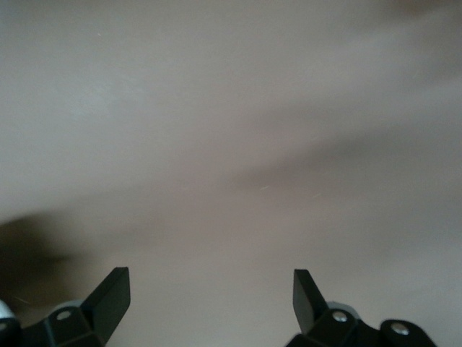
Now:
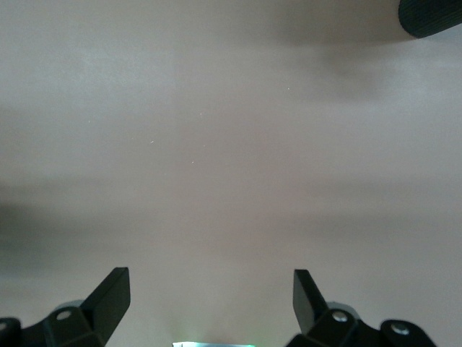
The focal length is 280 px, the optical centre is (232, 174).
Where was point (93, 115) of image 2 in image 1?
[187, 179]
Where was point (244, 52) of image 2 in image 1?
[352, 49]
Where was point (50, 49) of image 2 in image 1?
[116, 119]
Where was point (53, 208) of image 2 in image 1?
[168, 292]
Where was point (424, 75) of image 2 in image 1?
out of view
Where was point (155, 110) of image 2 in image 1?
[259, 151]
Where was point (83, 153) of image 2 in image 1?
[186, 224]
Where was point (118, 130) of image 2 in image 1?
[221, 187]
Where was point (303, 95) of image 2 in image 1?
[434, 78]
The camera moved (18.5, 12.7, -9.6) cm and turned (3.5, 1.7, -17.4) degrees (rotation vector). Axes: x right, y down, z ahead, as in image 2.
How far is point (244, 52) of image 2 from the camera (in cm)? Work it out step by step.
Match in image 1: (352, 49)
Lens distortion: small
Without the rotation = (352, 49) rotated by (-3.5, -1.7, 17.4) degrees = (368, 109)
Shift in x = 368 - 244 = 124 px
Pixels from centre = 368 - 232 = 136 px
Depth = (focal length * move right - pixels from centre * move ahead) / shift = (280 * 18.5 - 136 * (-9.6)) / 124 = (5180 - (-1305.6)) / 124 = 6485.6 / 124 = 52.3 cm
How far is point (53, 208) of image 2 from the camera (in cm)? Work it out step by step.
Match in image 1: (168, 292)
Lens distortion: small
Without the rotation = (168, 292) rotated by (-3.5, -1.7, 17.4) degrees = (121, 287)
Shift in y = 287 - 208 = 79 px
Pixels from centre = 287 - 174 = 113 px
Depth = (focal length * move down - pixels from centre * move ahead) / shift = (280 * 12.7 - 113 * (-9.6)) / 79 = (3556 - (-1084.8)) / 79 = 4640.8 / 79 = 58.7 cm
